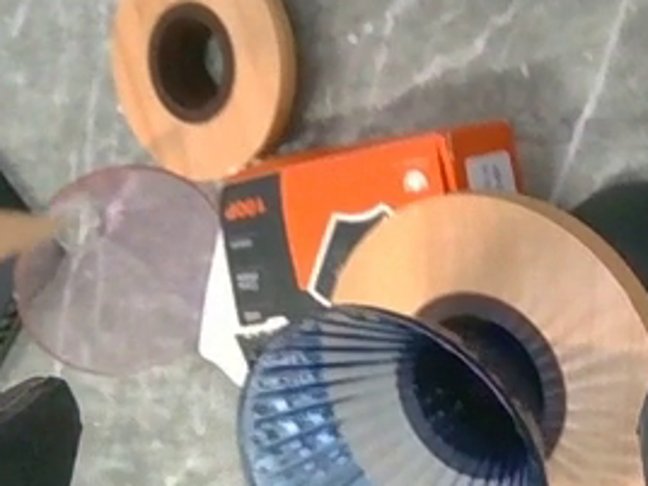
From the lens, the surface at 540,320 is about 303 millimetres away.
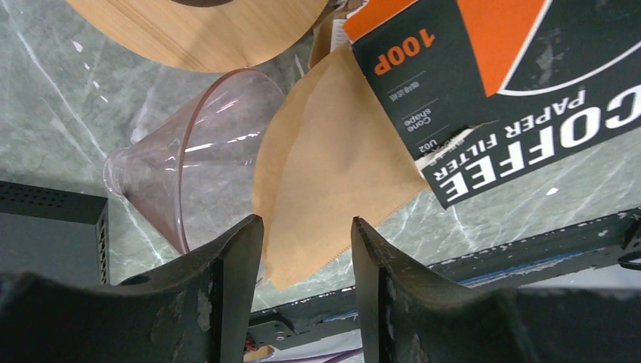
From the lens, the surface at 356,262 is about 128 millimetres away.
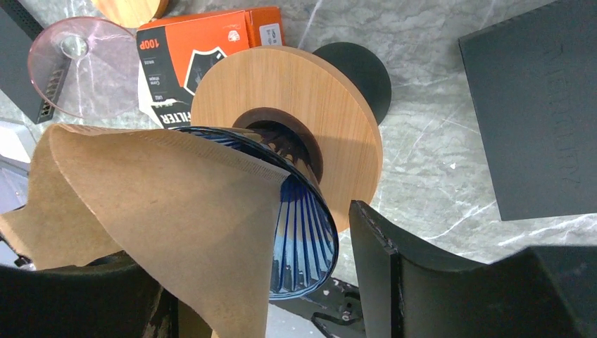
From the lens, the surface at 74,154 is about 84 millimetres away.
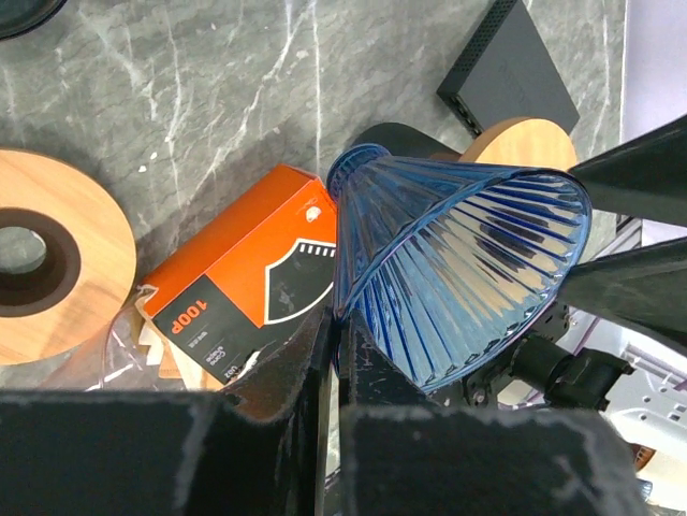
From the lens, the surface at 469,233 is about 171 millimetres away.
